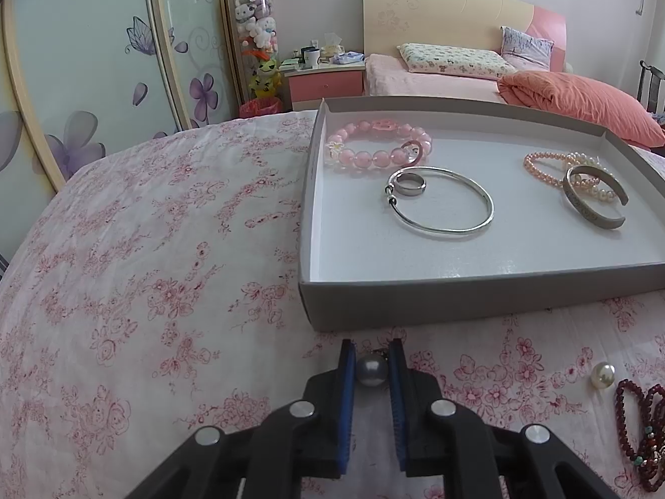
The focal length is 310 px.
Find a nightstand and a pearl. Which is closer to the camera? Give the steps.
Nightstand: pixel (326, 81), depth ≈ 152.1 cm
Pearl: pixel (371, 368), depth ≈ 11.9 cm
Compare the depths: 11.9 < 152.1
Answer: pearl
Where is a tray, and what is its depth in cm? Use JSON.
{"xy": [368, 271], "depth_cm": 15.6}
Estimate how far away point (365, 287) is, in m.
0.110
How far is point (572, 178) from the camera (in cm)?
21.5
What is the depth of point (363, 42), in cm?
159.8
